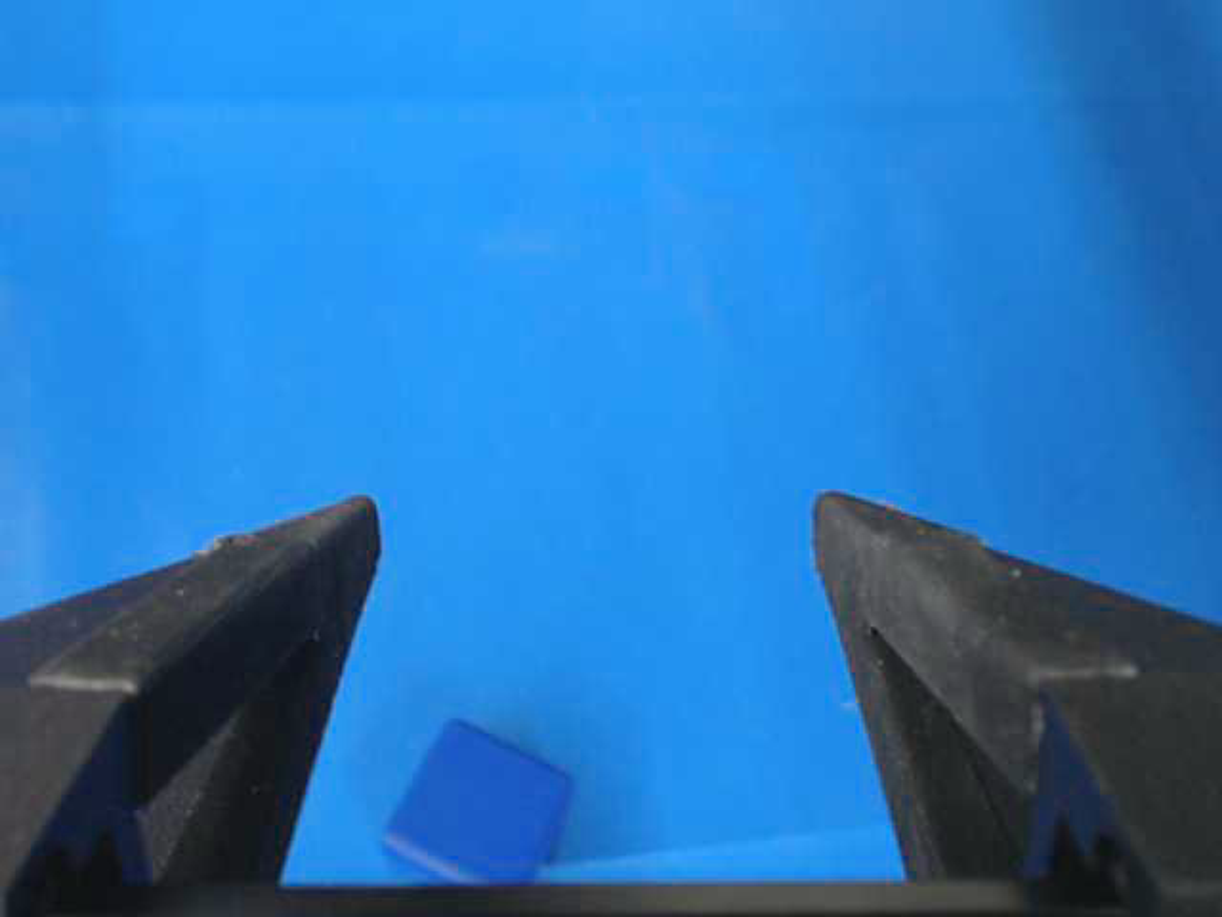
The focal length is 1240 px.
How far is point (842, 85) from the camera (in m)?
0.497
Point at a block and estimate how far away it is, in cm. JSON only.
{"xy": [480, 828], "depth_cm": 34.6}
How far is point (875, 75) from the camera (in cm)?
49.9
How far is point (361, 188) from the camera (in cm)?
46.2
